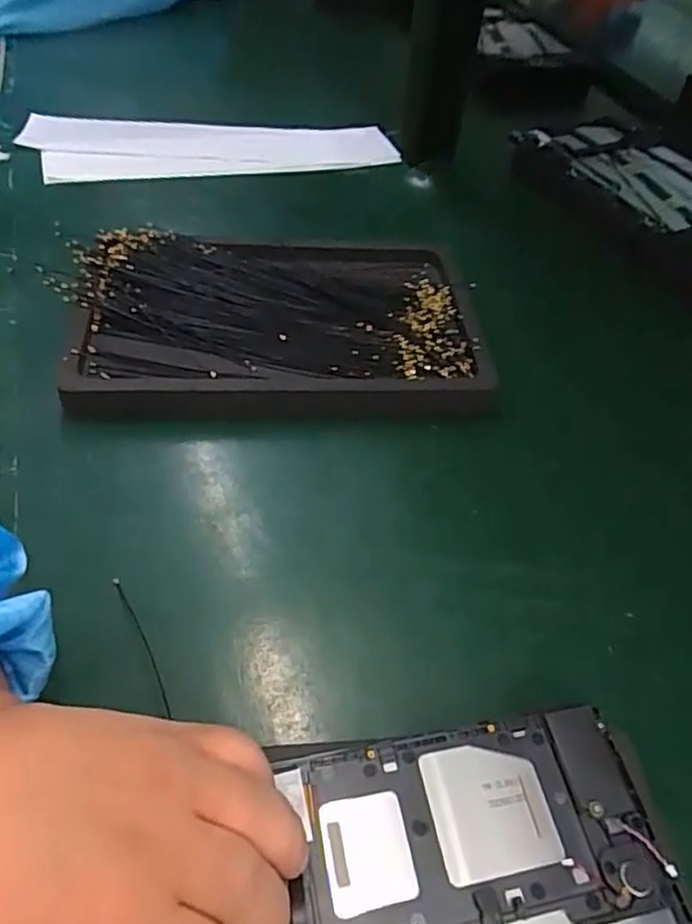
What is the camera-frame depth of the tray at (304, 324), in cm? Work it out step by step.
Opposite edges: (58, 374), (498, 377)
Physical size parallel to the image plane ≈ 28.0 cm
Apparent size = √((498 − 58)² + (377 − 374)²) = 440 px
Focal length ≈ 640 px
Distance from the camera = focal length × physical size / apparent size = 640 × 28.0 / 440 = 40.7 cm
